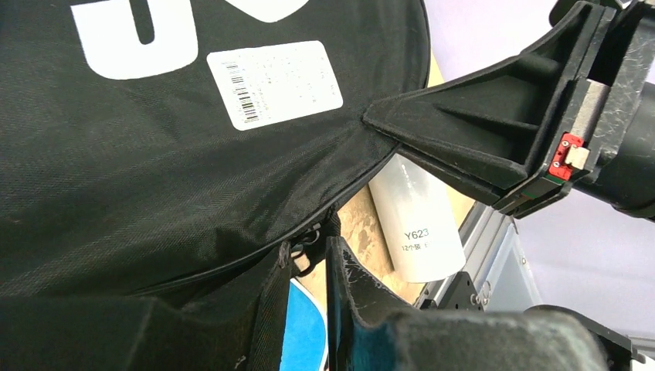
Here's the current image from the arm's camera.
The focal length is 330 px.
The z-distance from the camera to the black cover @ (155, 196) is 11.6 cm.
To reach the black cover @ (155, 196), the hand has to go left.
